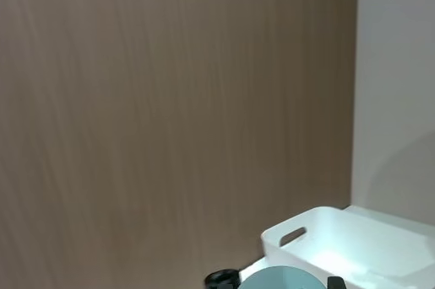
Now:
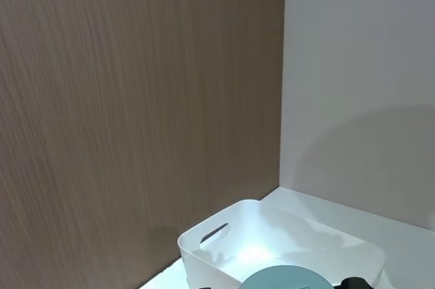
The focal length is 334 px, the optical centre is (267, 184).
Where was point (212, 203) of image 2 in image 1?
[289, 211]
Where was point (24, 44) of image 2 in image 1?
[162, 66]
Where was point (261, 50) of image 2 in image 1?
[337, 76]
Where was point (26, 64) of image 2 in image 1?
[162, 81]
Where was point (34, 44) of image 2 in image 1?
[168, 66]
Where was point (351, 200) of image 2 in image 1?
[426, 216]
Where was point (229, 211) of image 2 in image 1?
[306, 215]
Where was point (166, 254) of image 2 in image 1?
[248, 253]
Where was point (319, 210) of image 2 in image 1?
[392, 225]
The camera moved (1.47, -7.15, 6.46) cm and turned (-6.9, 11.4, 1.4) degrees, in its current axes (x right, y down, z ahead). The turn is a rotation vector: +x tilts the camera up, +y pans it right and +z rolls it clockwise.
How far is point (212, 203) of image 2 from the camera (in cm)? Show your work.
Same point in image 1: (289, 211)
Lens distortion: small
Without the rotation = (289, 211) rotated by (6.9, -11.4, -1.4) degrees = (222, 171)
Shift in y = 171 - 203 = -32 px
Pixels from centre = 171 - 184 = -13 px
Depth = (focal length * move down - pixels from centre * move ahead) / shift = (334 * (-7.15) - (-13) * 6.46) / (-32) = (-2388.1 - (-83.98)) / (-32) = -2304.12 / (-32) = 72.0 cm
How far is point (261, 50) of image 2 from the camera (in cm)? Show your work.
Same point in image 1: (337, 76)
Lens distortion: small
Without the rotation = (337, 76) rotated by (6.9, -11.4, -1.4) degrees = (268, 31)
Shift in y = 31 - 50 = -19 px
Pixels from centre = 31 - 184 = -153 px
Depth = (focal length * move down - pixels from centre * move ahead) / shift = (334 * (-7.15) - (-153) * 6.46) / (-19) = (-2388.1 - (-988.38)) / (-19) = -1399.72 / (-19) = 73.7 cm
